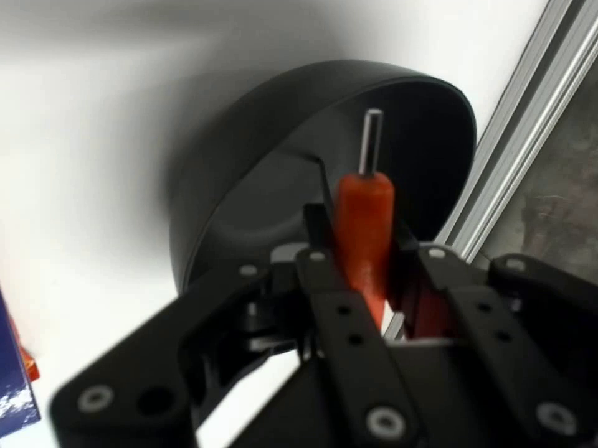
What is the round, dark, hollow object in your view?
A black bowl
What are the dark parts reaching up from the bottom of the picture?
They are the black fingers of your gripper.
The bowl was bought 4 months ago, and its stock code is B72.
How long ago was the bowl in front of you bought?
The bowl was bought 4 months ago.
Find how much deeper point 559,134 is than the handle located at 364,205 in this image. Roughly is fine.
About 23 centimetres
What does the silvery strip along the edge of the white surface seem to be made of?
Metal, probably aluminium
